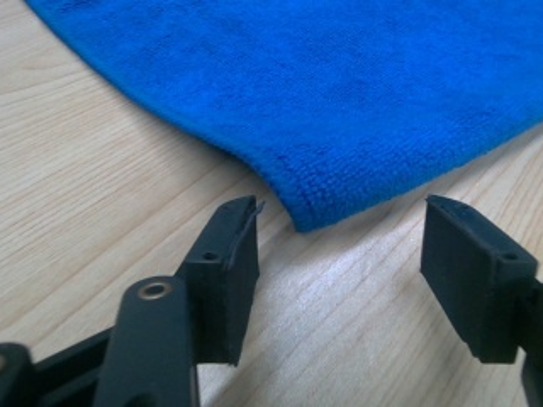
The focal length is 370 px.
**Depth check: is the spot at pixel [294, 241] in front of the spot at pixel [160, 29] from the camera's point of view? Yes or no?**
Yes

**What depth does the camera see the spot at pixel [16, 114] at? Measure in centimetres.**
15.5

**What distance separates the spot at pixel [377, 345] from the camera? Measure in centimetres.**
10.1

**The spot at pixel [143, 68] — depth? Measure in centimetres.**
16.5

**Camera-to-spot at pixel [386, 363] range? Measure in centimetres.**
9.8

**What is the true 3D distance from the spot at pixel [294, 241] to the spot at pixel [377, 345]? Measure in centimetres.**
4.0

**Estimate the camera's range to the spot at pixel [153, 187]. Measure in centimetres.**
13.3

